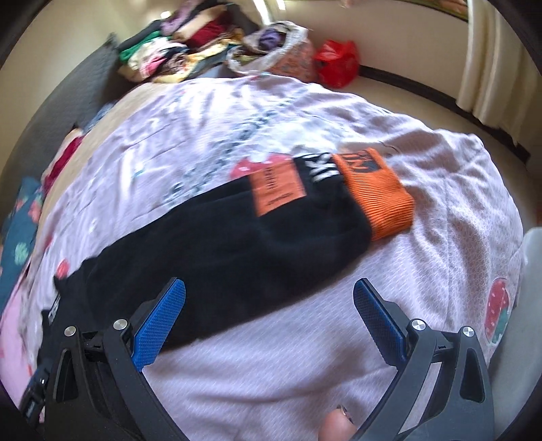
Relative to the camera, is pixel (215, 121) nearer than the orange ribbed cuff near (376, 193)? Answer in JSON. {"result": false}
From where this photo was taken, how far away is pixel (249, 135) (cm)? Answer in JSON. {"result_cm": 23.4}
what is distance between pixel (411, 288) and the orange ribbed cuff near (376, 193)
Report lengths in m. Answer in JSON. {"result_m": 0.076}
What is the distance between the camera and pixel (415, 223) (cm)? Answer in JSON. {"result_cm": 13.4}
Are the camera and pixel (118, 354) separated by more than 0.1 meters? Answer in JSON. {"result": false}
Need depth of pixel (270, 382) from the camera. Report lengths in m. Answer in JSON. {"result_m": 0.102}
